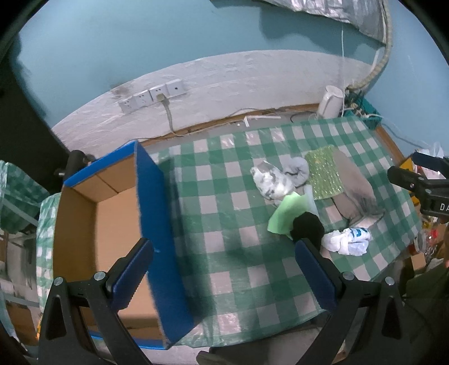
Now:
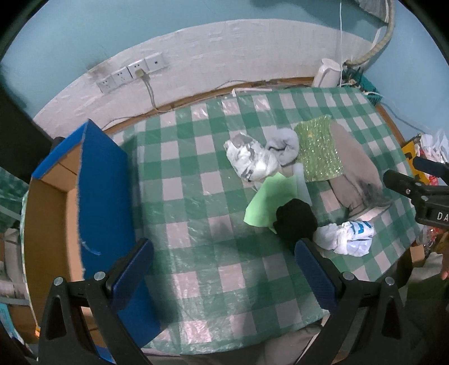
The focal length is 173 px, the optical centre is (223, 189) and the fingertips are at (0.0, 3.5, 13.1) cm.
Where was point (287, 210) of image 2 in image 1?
[301, 220]
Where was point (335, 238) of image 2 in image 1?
[338, 241]
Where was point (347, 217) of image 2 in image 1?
[348, 226]
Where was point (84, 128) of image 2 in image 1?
[133, 147]
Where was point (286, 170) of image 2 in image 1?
[299, 190]
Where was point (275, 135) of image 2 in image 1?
[290, 163]
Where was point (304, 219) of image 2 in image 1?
[314, 227]
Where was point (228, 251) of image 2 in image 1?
[255, 254]
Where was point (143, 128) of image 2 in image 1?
[178, 152]
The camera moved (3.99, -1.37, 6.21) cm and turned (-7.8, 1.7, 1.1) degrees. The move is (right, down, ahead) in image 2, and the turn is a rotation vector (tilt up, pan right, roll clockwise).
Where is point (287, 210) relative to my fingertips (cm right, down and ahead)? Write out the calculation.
Same point in image 1: (301, 220)
Lens distortion: too large to triangulate
Estimated depth ≈ 20.4 cm
Right of the camera ≈ 8.0 cm
Down from the camera ≈ 2.6 cm
From the fingertips = (right, down, depth) − fingertips = (8.0, 2.6, 20.4) − (0.0, 3.5, 13.1) = (8.0, -0.9, 7.3) cm
Would closing now pinch that exact spot? no
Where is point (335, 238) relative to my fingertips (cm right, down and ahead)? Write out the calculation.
Same point in image 1: (338, 241)
Lens distortion: too large to triangulate
Estimated depth ≈ 18.6 cm
Right of the camera ≈ 14.7 cm
Down from the camera ≈ 6.5 cm
From the fingertips = (right, down, depth) − fingertips = (14.7, 6.5, 18.6) − (0.0, 3.5, 13.1) = (14.7, 3.0, 5.5) cm
Would closing now pinch that exact spot? no
